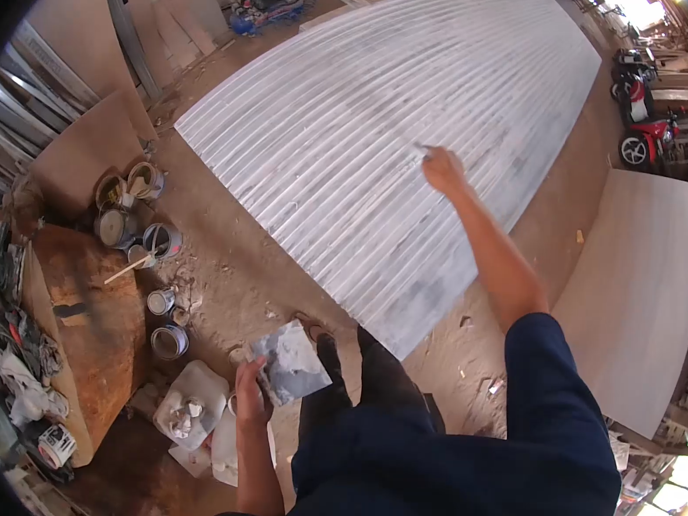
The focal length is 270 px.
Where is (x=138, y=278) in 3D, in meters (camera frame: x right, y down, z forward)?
(-0.987, 0.095, 1.011)

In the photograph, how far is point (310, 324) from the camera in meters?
1.246

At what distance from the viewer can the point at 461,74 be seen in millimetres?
565

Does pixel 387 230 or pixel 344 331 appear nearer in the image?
pixel 387 230

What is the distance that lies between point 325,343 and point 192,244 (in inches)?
30.72

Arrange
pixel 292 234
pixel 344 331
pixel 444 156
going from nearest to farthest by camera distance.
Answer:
pixel 444 156 < pixel 292 234 < pixel 344 331

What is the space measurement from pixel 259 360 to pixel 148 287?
106.1 centimetres

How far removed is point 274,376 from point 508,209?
640 millimetres

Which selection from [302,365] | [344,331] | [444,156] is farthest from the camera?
[344,331]

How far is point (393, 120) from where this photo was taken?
53.0 cm

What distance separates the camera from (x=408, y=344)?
55.9 centimetres

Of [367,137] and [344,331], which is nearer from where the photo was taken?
[367,137]

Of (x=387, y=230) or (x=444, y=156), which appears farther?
(x=387, y=230)

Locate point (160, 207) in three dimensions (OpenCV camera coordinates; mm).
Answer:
(-941, -260, 1132)

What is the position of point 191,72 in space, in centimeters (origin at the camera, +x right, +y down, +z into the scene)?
(-86.3, -101.6, 104.8)

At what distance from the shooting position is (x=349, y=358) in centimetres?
140.1

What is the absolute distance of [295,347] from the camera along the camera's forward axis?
372 millimetres

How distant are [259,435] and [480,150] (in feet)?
2.501

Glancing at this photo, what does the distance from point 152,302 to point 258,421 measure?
1.013m

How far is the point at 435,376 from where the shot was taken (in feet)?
4.593

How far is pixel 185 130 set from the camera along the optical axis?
452 millimetres

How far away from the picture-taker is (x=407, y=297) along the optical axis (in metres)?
0.550

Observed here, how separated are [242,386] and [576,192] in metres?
2.711
